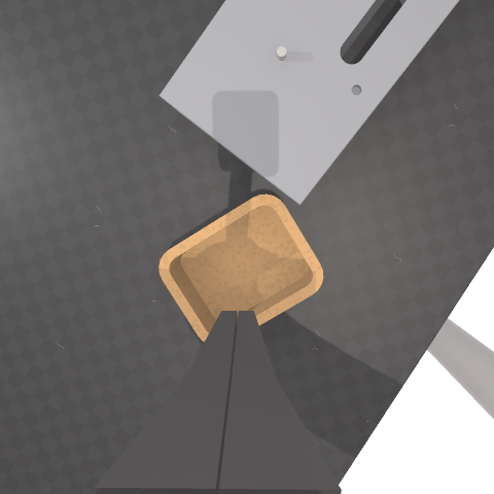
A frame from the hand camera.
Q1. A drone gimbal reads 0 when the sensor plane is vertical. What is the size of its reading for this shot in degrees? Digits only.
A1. 82

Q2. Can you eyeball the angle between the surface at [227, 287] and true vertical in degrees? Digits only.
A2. 90

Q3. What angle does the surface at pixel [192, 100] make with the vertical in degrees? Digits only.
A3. 90

